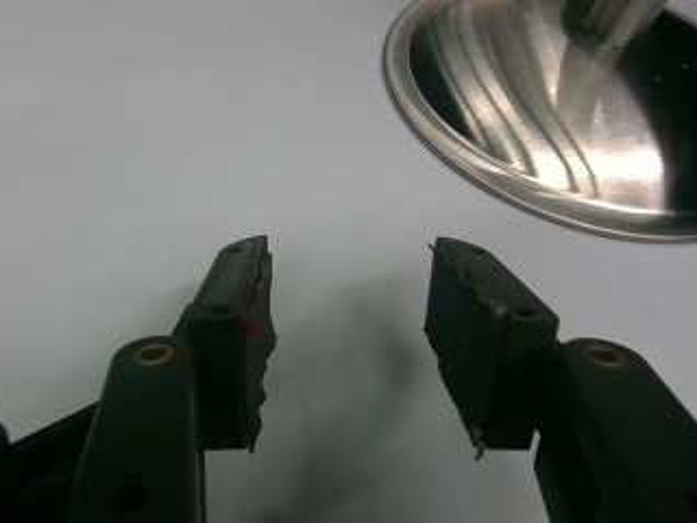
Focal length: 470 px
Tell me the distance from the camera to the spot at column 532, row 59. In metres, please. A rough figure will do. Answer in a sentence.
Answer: The spot at column 532, row 59 is at a depth of 0.18 m.
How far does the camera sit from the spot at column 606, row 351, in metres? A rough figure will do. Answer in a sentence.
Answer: The estimated depth of the spot at column 606, row 351 from the camera is 0.07 m.
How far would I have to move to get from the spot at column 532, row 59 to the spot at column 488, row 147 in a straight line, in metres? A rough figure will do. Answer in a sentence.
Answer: The real-world distance between the spot at column 532, row 59 and the spot at column 488, row 147 is approximately 0.05 m.
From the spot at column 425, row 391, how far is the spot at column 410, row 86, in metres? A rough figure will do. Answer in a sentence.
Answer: Going straight from the spot at column 425, row 391 to the spot at column 410, row 86 covers 0.11 m.
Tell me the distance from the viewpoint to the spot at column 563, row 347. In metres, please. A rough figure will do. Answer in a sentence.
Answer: From the look of it, the spot at column 563, row 347 is 0.07 m from the camera.
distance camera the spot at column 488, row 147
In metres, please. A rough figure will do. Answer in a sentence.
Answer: The camera is separated from the spot at column 488, row 147 by 0.15 m.
